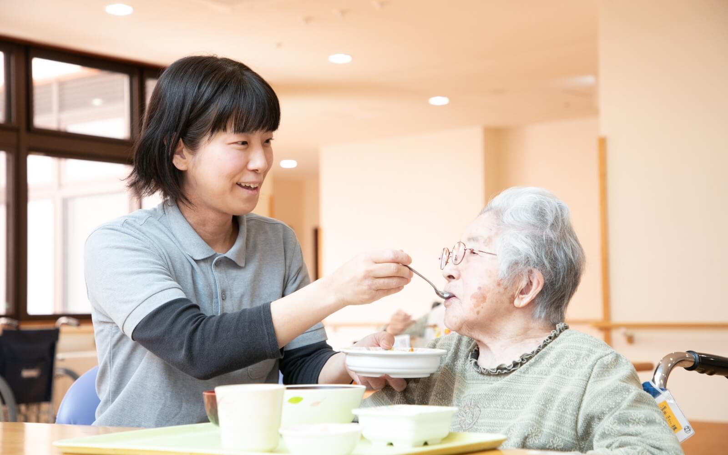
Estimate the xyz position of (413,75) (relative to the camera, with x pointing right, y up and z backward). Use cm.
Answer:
(45, 136, -721)

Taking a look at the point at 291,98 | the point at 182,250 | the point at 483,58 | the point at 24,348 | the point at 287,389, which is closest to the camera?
the point at 287,389

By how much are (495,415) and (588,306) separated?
26.1 feet

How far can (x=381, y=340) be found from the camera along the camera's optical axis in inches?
57.7

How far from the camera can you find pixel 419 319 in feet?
14.2

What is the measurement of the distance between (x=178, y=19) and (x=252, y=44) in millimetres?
741

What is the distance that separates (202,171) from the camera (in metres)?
1.61

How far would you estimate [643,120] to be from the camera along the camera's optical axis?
5.03m

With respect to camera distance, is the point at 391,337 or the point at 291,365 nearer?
the point at 391,337

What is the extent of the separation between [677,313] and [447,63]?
118 inches

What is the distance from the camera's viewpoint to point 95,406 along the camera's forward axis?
1798mm

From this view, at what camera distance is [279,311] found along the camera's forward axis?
1328mm

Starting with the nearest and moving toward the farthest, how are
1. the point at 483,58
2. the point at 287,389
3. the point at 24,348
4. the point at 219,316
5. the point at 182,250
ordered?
1. the point at 287,389
2. the point at 219,316
3. the point at 182,250
4. the point at 24,348
5. the point at 483,58

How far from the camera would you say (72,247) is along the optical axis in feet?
23.5

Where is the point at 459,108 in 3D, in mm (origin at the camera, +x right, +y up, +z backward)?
(1009, 1255, -8531)

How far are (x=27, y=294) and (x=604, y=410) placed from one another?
6.08m

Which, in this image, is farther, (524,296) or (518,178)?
(518,178)

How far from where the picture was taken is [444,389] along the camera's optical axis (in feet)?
4.91

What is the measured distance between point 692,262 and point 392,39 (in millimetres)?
2758

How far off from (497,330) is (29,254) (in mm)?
5965

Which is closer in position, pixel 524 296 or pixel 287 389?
pixel 287 389

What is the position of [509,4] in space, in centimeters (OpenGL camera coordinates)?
(98, 150, -542)

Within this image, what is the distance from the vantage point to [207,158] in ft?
5.24
